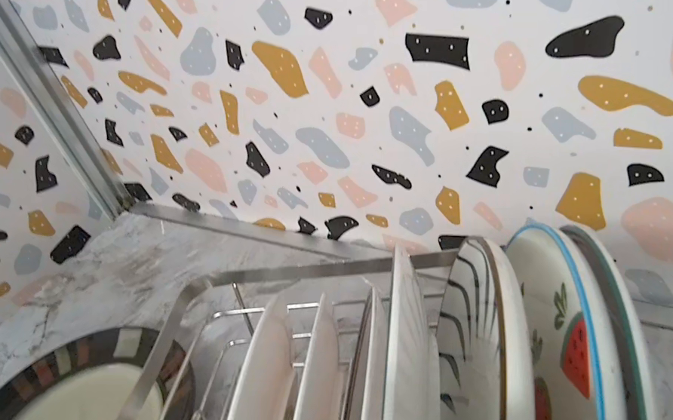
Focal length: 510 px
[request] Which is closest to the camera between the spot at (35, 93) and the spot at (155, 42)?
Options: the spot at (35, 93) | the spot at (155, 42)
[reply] the spot at (155, 42)
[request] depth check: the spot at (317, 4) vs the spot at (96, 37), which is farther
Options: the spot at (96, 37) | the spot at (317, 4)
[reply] the spot at (96, 37)
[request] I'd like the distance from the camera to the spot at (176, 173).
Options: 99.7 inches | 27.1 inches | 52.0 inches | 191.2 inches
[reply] 27.1 inches
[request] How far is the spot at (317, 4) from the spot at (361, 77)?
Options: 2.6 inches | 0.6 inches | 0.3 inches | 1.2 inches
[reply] 2.6 inches
